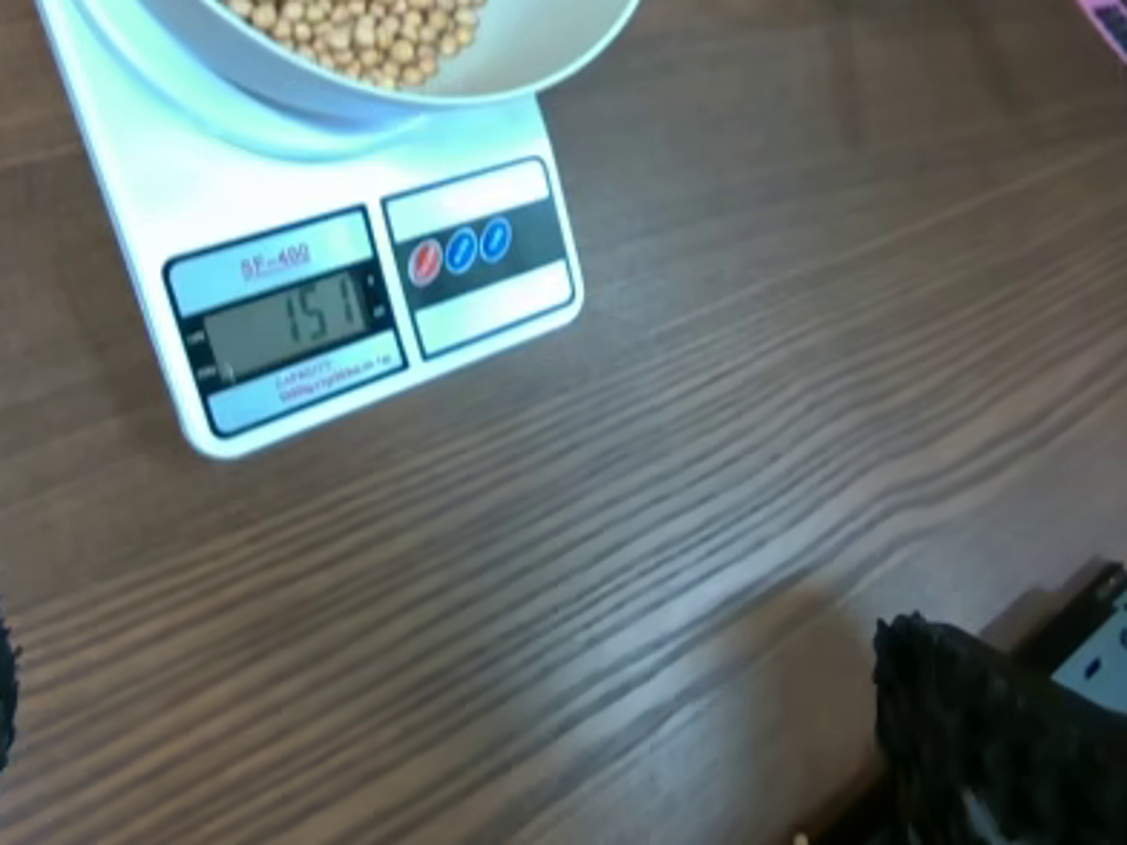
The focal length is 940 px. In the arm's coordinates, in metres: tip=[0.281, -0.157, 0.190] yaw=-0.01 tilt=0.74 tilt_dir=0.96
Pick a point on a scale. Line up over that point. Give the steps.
Scale: at (346, 251)
Going straight down, the gripper lands at: (143, 522)
Gap right in the image ~ 0.053 m
Gap up in the image ~ 0.085 m
Image right, in the arm's axes = (cos(yaw), sin(yaw)) = (cos(-0.01), sin(-0.01)) = (1.000, -0.010)
Image up, in the arm's axes = (-sin(yaw), cos(yaw)) = (0.010, 1.000)
Move = gap right * image right + gap up * image up = 0.053 * (1.000, -0.010) + 0.085 * (0.010, 1.000) = (0.054, 0.084) m
New position = tip + move = (0.281, -0.157) + (0.054, 0.084) = (0.335, -0.073) m
Distance to move = sqrt(0.054**2 + 0.084**2) = 0.100 m
Already lined up (within 0.02 m)? 0.100 >= 0.02, so no
